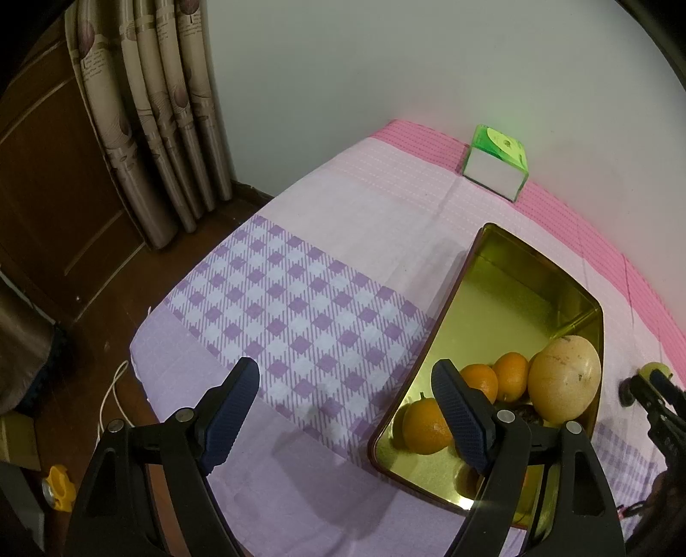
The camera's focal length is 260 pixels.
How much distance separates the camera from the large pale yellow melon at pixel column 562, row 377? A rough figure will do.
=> 5 inches
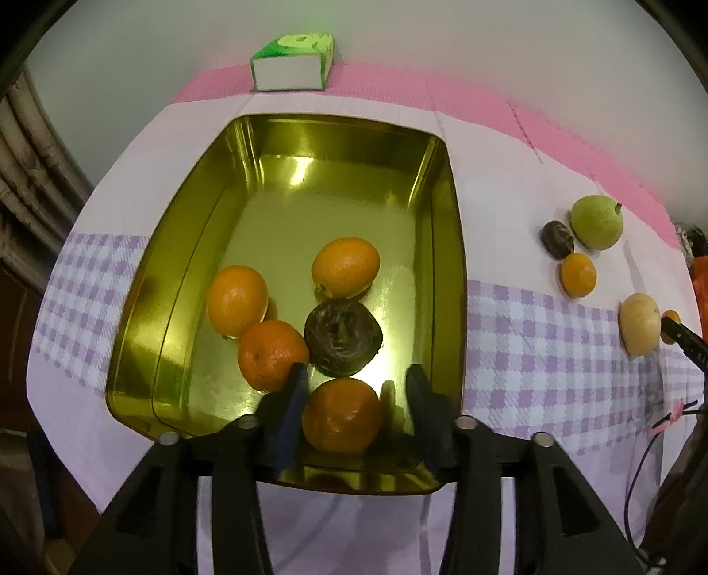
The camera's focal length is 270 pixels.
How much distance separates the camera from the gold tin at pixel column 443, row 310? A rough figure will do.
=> 6 inches
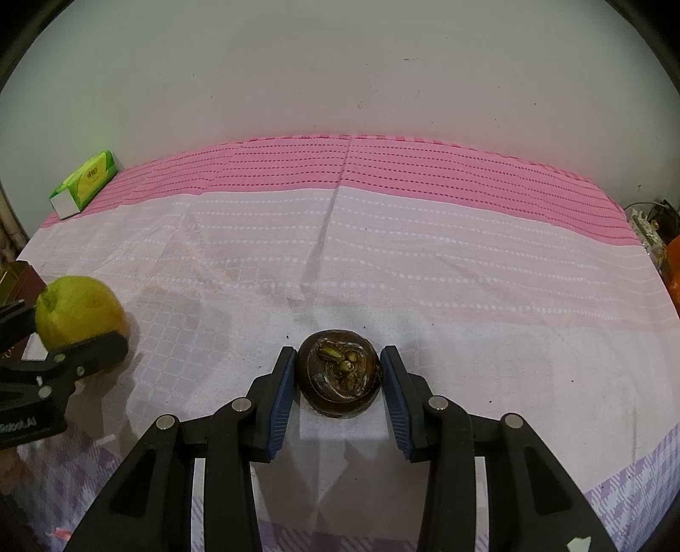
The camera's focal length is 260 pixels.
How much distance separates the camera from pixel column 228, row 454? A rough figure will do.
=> 2 inches
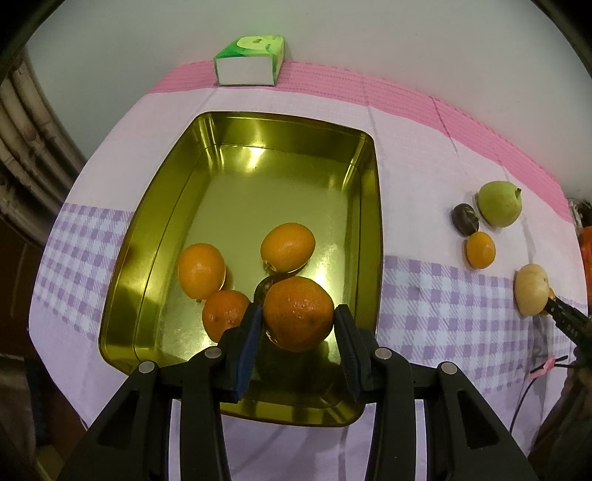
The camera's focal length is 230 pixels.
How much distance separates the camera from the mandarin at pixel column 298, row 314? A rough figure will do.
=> 4 inches
